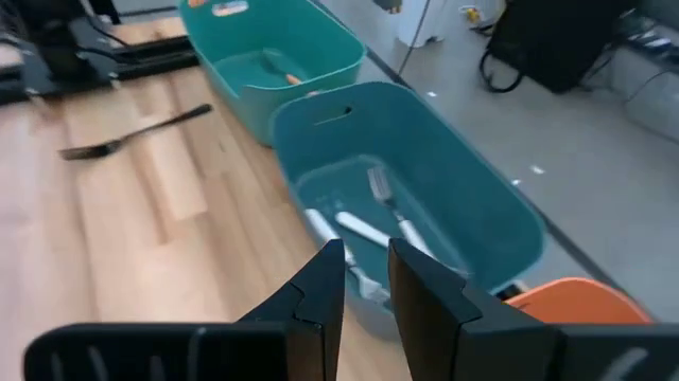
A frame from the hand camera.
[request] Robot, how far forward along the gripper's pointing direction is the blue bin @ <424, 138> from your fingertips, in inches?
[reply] Approximately 12.6 inches.
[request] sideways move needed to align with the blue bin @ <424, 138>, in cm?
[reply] Right by 9.6 centimeters.
